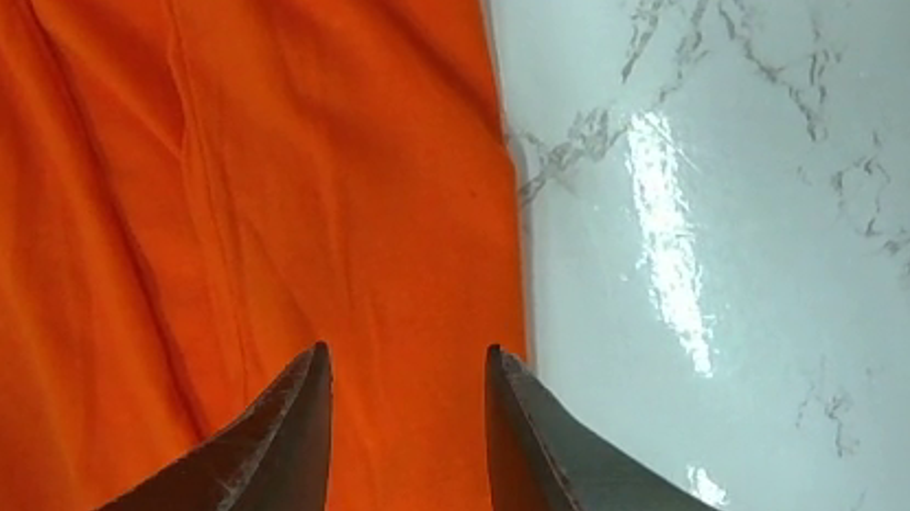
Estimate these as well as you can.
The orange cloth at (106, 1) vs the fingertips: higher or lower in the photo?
higher
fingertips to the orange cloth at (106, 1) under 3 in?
no
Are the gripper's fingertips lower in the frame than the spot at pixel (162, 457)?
no
